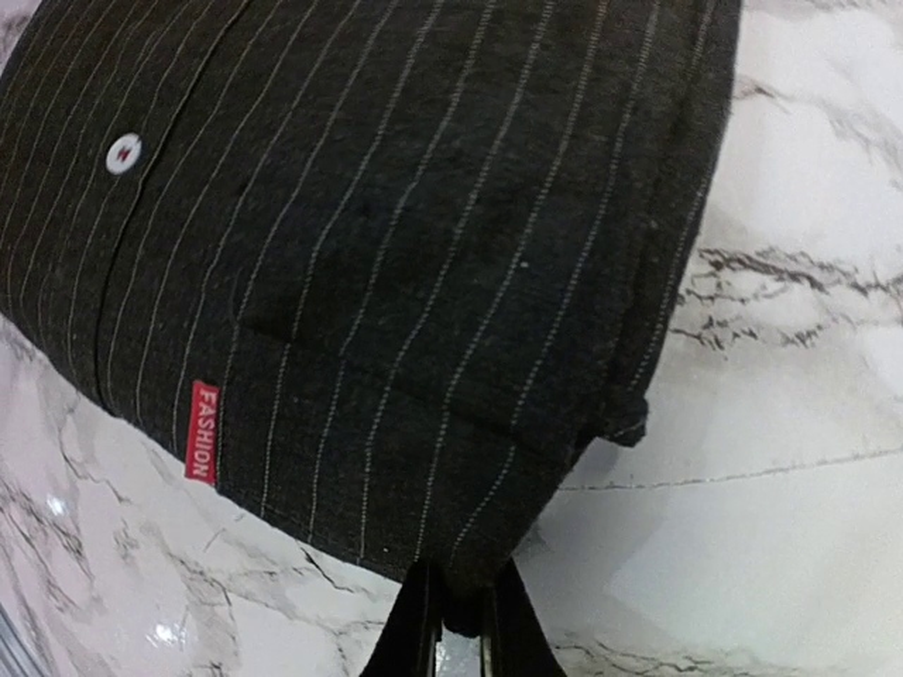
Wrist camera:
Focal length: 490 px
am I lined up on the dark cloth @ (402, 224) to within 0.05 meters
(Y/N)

N

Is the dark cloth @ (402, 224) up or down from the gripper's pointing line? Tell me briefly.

Move up.

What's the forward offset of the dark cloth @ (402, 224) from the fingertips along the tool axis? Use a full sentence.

The forward offset of the dark cloth @ (402, 224) from the gripper's fingertips along the gripper's pointing direction is 1.4 inches.

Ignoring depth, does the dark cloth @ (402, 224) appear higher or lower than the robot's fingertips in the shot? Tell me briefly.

In the shot, the dark cloth @ (402, 224) appears higher than the robot's fingertips.

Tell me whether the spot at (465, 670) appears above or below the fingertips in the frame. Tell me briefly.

In the frame, the spot at (465, 670) is below the fingertips.

